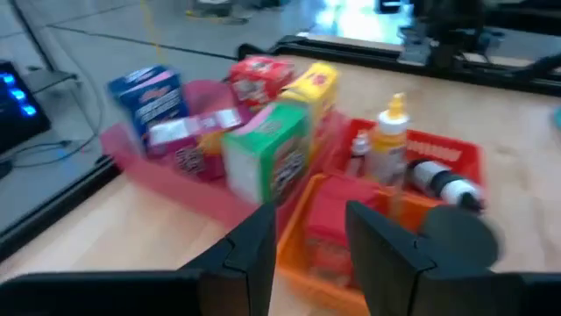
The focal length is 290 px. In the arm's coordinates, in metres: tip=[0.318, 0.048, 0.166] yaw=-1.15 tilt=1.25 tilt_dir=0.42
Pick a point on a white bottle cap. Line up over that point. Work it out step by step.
White bottle cap: pixel (392, 118)
Spot straight below the gripper: below the picture
Error right in the picture ≈ 0.101 m
Error up in the picture ≈ 0.179 m
Picture right, in the arm's axes = (cos(yaw), sin(yaw)) = (cos(-1.15), sin(-1.15)) = (0.408, -0.913)
Picture up, in the arm's axes = (-sin(yaw), cos(yaw)) = (0.913, 0.408)
Move = error right × picture right + error up × picture up = 0.101 × (0.408, -0.913) + 0.179 × (0.913, 0.408) = (0.205, -0.019) m
Target = tip + move = (0.318, 0.048) + (0.205, -0.019) = (0.523, 0.029) m
Distance to move = √(0.205² + (-0.019)²) = 0.206 m
Lined up to begin with (within 0.02 m)? 0.206 ≥ 0.02, so no
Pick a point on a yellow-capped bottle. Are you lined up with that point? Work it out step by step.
Yellow-capped bottle: pixel (388, 141)
Spot straight below the gripper: below the picture
Error right in the picture ≈ 0.099 m
Error up in the picture ≈ 0.170 m
Picture right, in the arm's axes = (cos(yaw), sin(yaw)) = (cos(-1.15), sin(-1.15)) = (0.408, -0.913)
Picture up, in the arm's axes = (-sin(yaw), cos(yaw)) = (0.913, 0.408)
Move = error right × picture right + error up × picture up = 0.099 × (0.408, -0.913) + 0.170 × (0.913, 0.408) = (0.196, -0.021) m
Target = tip + move = (0.318, 0.048) + (0.196, -0.021) = (0.514, 0.027) m
Distance to move = √(0.196² + (-0.021)²) = 0.197 m
Lined up (within 0.02 m)? 0.197 ≥ 0.02, so no
